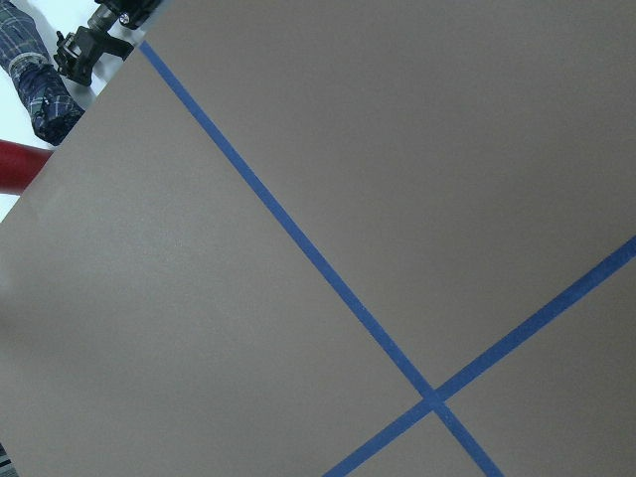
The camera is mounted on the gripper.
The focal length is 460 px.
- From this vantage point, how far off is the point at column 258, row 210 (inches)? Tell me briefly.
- It's roughly 15.0 inches from the lens.
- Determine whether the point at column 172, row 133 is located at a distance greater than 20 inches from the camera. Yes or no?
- no
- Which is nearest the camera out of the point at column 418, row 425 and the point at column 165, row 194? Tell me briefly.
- The point at column 418, row 425 is closest.
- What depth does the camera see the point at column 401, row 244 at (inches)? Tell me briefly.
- About 13.4 inches from the camera.
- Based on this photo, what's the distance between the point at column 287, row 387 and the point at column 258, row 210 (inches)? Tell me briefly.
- Roughly 5.7 inches in a straight line.
